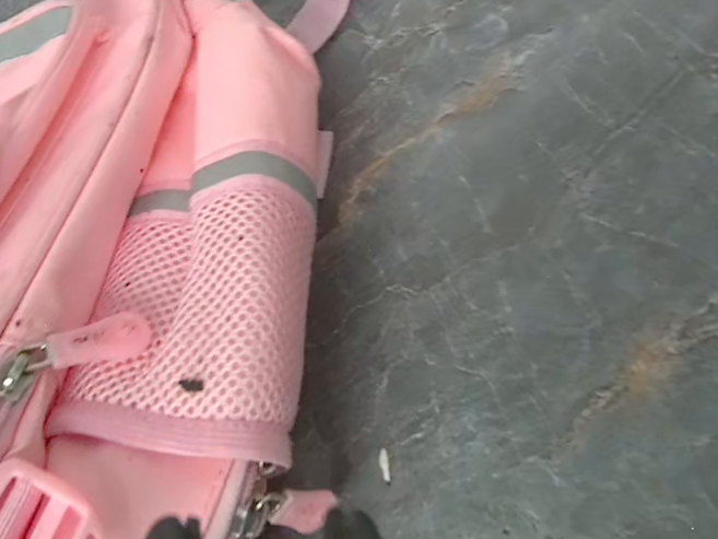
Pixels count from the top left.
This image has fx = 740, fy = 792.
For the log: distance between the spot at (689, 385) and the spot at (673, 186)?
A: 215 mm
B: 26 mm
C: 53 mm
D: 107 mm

C: 53 mm

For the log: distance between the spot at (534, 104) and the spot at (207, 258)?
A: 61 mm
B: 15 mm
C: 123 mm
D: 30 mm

C: 123 mm

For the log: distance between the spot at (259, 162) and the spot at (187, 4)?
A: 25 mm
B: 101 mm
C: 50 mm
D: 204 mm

B: 101 mm

